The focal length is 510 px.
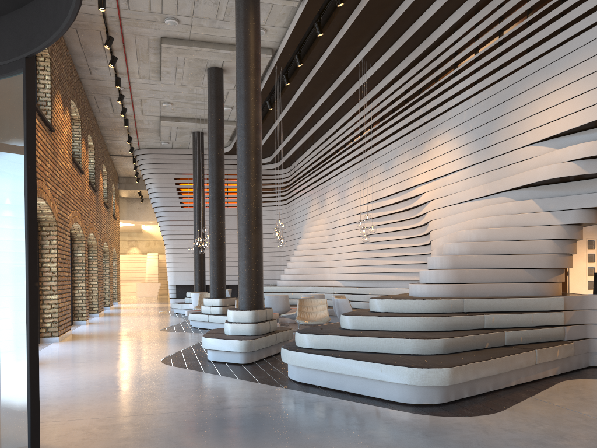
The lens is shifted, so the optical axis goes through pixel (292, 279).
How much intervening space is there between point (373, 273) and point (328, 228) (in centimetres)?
278

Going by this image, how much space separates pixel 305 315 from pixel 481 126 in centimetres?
447

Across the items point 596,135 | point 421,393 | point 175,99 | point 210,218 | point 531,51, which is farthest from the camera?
point 175,99

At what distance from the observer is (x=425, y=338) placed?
5221mm

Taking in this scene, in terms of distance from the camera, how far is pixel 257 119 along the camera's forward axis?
7.57 metres

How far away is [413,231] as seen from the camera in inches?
419

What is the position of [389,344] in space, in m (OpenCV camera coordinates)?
(1.01, 0.67, 5.32)

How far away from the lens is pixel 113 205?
2311 centimetres

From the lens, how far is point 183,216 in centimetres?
2014

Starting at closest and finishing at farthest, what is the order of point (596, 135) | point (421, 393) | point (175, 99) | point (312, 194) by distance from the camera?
point (421, 393), point (596, 135), point (175, 99), point (312, 194)

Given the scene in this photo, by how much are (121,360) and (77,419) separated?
3.15 meters

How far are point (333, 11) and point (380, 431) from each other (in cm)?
831

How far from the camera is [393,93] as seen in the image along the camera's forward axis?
10.8 meters

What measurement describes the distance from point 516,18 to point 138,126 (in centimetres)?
1278

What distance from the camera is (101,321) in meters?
14.4

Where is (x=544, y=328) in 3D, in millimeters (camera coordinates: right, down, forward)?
(2987, 582, 6099)

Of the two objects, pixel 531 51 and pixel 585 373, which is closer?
pixel 585 373

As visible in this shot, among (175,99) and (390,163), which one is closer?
(390,163)

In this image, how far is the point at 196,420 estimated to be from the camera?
428cm

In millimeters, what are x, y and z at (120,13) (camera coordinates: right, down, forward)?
(-3221, -4973, 9618)

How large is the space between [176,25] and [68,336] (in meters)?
6.61

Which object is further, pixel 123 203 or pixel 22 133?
pixel 123 203

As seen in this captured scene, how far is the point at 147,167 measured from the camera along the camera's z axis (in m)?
19.8
